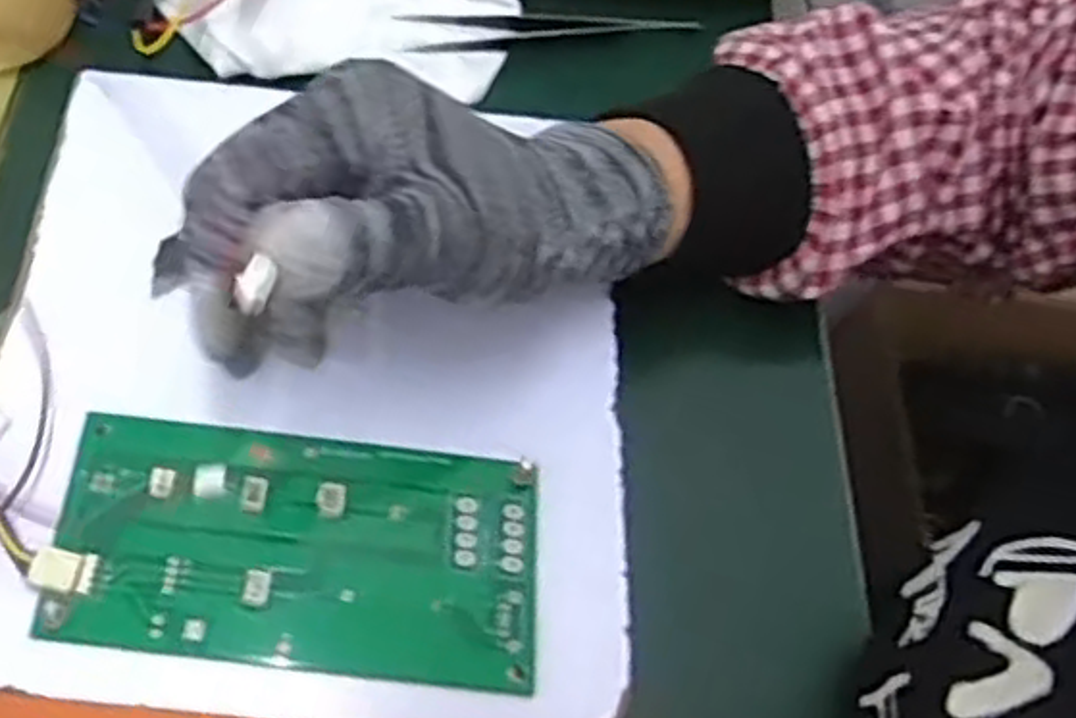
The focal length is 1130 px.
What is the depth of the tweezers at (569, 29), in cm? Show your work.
Opposite edges: (404, 27), (698, 23)
Physical size parallel to the image plane ≈ 11.8 cm
Apparent size = √((698 - 404)² + (27 - 23)²) = 294 px
Distance from the camera = focal length · physical size / apparent size = 1130 · 11.8 / 294 = 45.4 cm
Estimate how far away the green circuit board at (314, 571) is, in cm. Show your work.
Opposite edges: (55, 526), (535, 581)
Physical size parallel to the image plane ≈ 13.6 cm
Apparent size = √((535 - 55)² + (581 - 526)²) = 483 px
Distance from the camera = focal length · physical size / apparent size = 1130 · 13.6 / 483 = 31.8 cm
